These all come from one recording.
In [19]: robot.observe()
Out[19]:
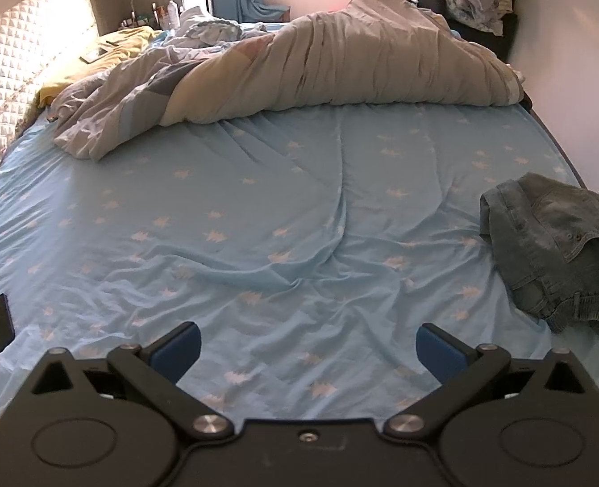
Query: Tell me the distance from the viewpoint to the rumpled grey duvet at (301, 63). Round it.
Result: About 71 centimetres
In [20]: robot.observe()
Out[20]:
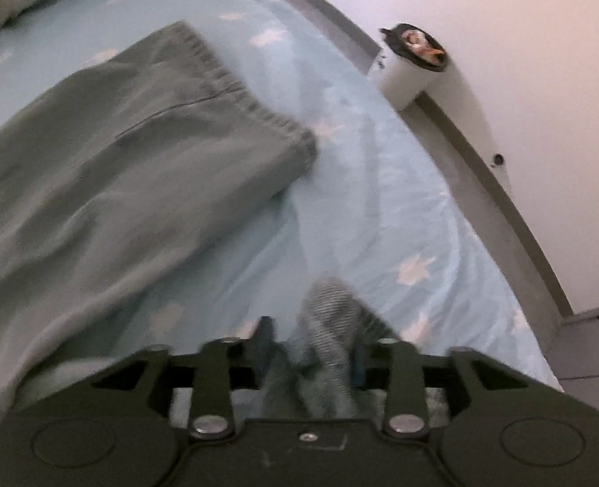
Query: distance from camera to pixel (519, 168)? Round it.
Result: About 94 centimetres
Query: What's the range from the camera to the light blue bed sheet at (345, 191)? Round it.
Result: About 25 centimetres
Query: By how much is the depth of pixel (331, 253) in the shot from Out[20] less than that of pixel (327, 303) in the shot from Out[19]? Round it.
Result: 29 centimetres
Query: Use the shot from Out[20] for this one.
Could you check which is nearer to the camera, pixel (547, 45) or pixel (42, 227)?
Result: Pixel (42, 227)
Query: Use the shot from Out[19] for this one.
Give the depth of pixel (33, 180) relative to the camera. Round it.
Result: About 73 centimetres
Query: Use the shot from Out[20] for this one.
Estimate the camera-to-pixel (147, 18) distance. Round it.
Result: About 27 centimetres
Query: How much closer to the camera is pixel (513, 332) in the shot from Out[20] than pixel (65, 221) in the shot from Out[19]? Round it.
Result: 37 centimetres
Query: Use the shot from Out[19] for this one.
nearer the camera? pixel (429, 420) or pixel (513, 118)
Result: Pixel (429, 420)
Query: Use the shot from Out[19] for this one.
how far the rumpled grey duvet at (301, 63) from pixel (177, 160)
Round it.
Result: About 37 centimetres
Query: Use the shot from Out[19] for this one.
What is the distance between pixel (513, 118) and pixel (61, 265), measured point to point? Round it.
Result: About 128 centimetres
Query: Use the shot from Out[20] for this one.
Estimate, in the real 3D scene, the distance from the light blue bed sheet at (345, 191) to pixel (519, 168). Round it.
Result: About 102 centimetres
